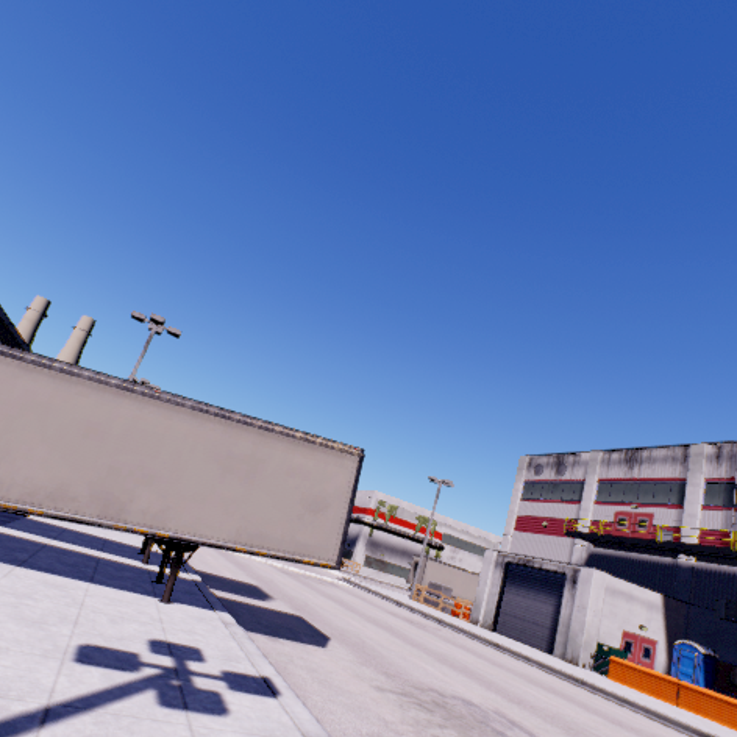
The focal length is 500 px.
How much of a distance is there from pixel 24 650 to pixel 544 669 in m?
21.1

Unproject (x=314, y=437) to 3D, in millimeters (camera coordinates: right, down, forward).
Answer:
(-1243, 1679, 11549)

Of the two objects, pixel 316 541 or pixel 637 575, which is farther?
pixel 637 575

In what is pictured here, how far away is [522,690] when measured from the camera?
13.7 m

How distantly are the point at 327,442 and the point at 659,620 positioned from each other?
26.4m

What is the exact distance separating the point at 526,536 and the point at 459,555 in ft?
107

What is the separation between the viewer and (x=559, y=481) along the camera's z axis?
4097cm

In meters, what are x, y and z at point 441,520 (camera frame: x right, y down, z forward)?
(10.61, 22.44, 70.88)

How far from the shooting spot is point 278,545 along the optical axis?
10.6 meters

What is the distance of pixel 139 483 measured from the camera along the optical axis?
384 inches

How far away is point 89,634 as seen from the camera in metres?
6.33

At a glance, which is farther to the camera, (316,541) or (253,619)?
(253,619)

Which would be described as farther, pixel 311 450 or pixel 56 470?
pixel 311 450

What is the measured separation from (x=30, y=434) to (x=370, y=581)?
51.2 m

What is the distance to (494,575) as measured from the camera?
3170 centimetres

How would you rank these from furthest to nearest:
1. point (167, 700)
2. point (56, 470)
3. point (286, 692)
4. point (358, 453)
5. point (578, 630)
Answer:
point (578, 630)
point (358, 453)
point (56, 470)
point (286, 692)
point (167, 700)

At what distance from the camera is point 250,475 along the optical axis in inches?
421

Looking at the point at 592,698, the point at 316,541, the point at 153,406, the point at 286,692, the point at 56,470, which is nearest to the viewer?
the point at 286,692

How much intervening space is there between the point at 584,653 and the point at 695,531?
11.5 meters

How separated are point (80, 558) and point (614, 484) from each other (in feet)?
116

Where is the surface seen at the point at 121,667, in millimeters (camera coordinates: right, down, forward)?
(-2838, 3456, 5508)

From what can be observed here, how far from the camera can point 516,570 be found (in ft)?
101

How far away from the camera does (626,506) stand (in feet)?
113
